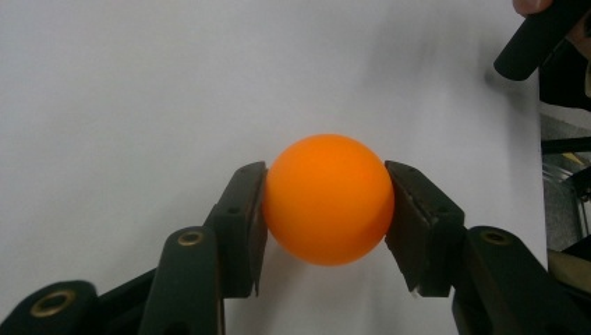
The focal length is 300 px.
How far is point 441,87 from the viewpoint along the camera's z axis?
21.7 centimetres

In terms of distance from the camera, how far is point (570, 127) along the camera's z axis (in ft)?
4.323

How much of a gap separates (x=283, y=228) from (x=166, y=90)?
0.122 meters

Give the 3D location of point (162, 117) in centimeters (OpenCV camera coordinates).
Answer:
(-6.8, -2.5, 15.3)

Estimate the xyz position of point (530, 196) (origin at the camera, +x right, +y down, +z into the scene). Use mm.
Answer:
(142, 17, 181)

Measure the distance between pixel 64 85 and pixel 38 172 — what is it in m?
0.050

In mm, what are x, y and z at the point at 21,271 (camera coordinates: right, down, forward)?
(-99, 37, 108)

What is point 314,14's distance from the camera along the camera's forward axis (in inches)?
8.95

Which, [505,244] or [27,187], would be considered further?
[27,187]

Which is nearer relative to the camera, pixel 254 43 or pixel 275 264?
pixel 275 264

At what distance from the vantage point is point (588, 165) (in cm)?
119.2

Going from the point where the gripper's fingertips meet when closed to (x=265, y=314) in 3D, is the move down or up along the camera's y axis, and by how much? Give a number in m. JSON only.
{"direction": "down", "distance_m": 0.050}

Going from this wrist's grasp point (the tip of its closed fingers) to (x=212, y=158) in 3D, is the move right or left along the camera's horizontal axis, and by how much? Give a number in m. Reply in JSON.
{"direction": "left", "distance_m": 0.050}

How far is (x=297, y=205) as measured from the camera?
0.072 meters

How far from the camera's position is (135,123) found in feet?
0.486

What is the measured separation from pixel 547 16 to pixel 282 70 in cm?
16.2

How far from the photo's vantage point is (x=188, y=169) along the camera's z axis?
0.466 ft

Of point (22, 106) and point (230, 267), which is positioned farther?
point (22, 106)

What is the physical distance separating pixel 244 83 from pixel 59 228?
113 millimetres

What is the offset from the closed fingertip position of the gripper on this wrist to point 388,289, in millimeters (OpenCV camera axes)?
(31, 46, 19)

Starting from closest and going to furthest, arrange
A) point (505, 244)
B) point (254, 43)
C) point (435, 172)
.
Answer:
point (505, 244) → point (435, 172) → point (254, 43)

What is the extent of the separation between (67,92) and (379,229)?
0.162 m

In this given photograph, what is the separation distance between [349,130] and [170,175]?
9.9 cm

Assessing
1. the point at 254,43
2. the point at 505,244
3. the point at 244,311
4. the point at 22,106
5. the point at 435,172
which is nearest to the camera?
the point at 505,244

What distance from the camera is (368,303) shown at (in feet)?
0.421

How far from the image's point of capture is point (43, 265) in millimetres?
110

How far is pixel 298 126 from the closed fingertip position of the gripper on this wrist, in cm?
6.4
